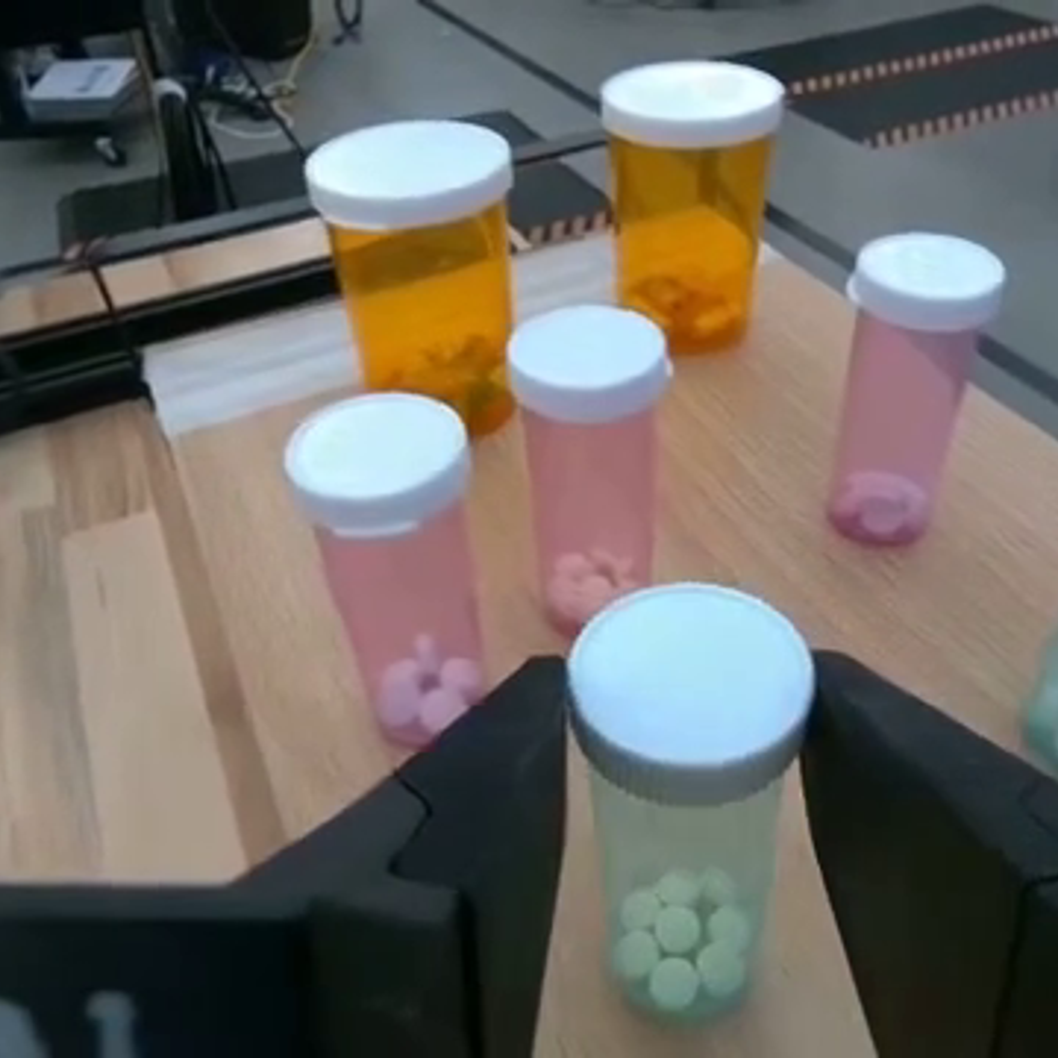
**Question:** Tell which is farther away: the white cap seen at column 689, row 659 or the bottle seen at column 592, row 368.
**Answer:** the bottle

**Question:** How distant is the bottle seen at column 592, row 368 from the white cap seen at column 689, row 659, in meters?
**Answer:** 0.067 m

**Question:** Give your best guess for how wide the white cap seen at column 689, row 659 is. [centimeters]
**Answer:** 2.5 cm

